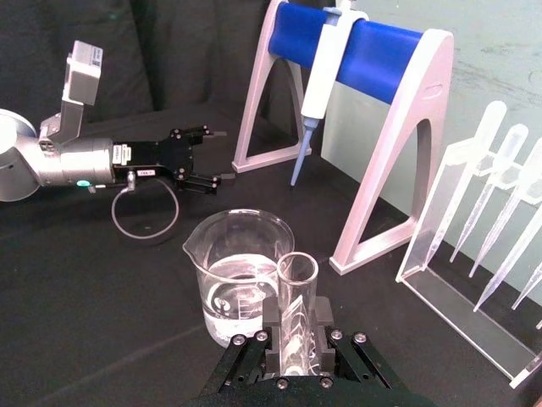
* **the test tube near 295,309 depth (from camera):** 144 mm
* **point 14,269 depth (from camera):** 414 mm
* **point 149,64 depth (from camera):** 766 mm
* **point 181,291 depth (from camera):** 398 mm
